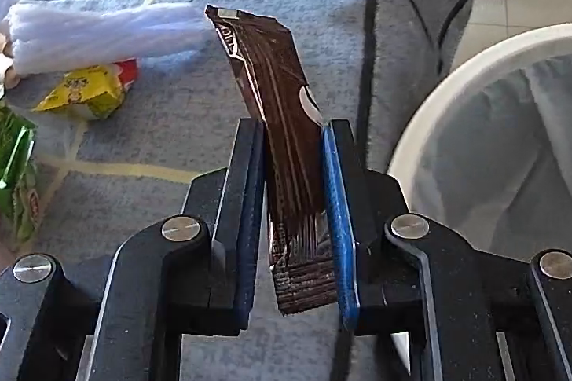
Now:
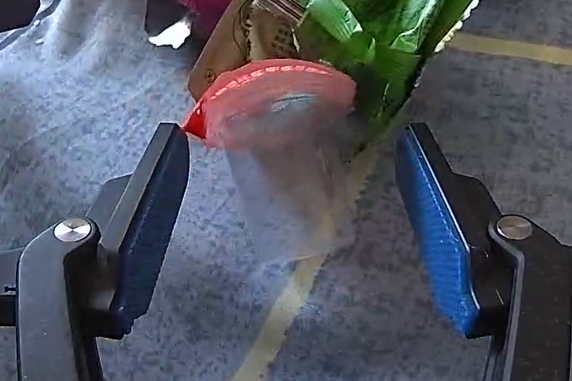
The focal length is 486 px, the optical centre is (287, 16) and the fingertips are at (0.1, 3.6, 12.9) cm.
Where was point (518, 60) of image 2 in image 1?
[117, 176]
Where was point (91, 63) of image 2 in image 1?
out of view
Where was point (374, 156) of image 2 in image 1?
[28, 249]
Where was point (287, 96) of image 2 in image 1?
out of view
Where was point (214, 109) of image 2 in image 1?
out of view
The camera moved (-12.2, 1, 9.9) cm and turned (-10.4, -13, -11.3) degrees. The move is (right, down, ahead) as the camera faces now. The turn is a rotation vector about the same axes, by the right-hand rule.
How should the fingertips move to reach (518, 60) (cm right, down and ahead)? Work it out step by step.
In image 1: (117, 176)
Lens distortion: too large to triangulate
Estimated depth ≈ 15.1 cm
Right of the camera ≈ 7.8 cm
Down from the camera ≈ 1.5 cm
Offset = (right, down, depth) - fingertips = (7.8, 1.5, 15.1) - (0.1, 3.6, 12.9) = (7.7, -2.1, 2.2) cm
Between the fingers? no
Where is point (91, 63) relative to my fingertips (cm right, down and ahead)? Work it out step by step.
In image 1: out of view, so can't triangulate
Estimated depth ≈ 18.6 cm
Right of the camera ≈ -8.0 cm
Down from the camera ≈ 1.9 cm
Offset = (right, down, depth) - fingertips = (-8.0, 1.9, 18.6) - (0.1, 3.6, 12.9) = (-8.1, -1.7, 5.7) cm
Between the fingers? no
